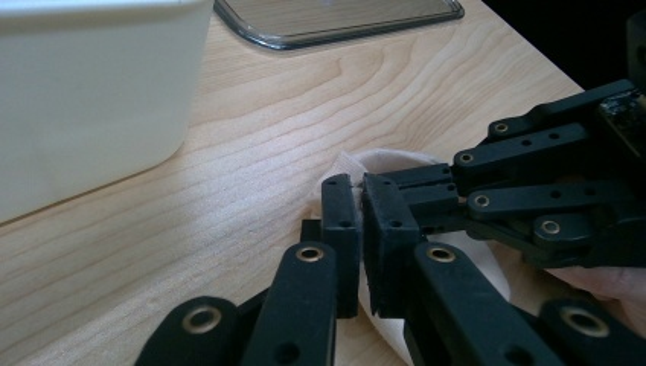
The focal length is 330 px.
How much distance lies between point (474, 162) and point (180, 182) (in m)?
0.116

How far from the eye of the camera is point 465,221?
0.107m

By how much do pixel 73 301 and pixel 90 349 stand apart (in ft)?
0.053

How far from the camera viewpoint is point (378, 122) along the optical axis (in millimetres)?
210

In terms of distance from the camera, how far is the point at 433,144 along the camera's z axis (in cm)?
22.1

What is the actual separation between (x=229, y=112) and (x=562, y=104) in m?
0.146

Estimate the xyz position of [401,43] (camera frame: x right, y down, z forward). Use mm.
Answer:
(67, -119, 281)

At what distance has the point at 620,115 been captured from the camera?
0.105m

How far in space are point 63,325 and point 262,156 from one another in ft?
0.317

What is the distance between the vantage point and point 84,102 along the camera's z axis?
84 millimetres

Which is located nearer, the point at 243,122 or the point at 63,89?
the point at 63,89

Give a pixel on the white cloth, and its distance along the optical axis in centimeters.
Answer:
(381, 162), 15.8 centimeters

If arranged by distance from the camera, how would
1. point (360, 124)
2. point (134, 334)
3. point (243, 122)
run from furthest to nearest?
point (360, 124) → point (243, 122) → point (134, 334)

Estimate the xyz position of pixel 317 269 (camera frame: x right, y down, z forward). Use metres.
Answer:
(-0.001, 0.017, 0.066)

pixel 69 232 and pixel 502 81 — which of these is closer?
pixel 69 232

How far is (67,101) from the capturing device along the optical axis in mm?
80

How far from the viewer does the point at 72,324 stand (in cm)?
9.9

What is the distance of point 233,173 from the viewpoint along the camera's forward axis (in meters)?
0.149
